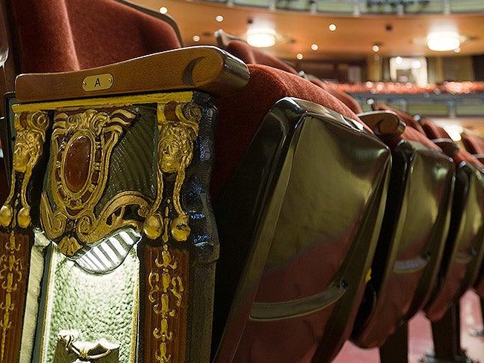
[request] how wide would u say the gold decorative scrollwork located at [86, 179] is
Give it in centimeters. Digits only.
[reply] 14.3
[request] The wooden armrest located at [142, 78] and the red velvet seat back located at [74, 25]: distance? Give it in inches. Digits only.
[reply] 16.1
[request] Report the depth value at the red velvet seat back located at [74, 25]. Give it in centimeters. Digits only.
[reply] 128.1
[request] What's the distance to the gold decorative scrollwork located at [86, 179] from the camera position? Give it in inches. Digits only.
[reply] 38.4
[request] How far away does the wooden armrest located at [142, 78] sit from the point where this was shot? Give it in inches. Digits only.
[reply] 36.4
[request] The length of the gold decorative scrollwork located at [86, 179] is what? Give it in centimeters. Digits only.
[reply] 22.0
